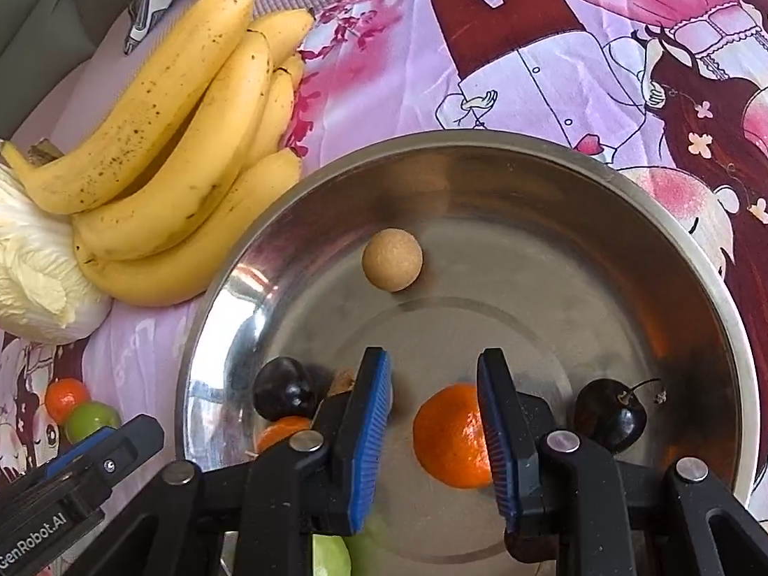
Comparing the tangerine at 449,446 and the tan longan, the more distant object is the tan longan.
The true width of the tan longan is 0.03 m.
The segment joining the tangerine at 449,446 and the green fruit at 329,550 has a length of 0.07 m.
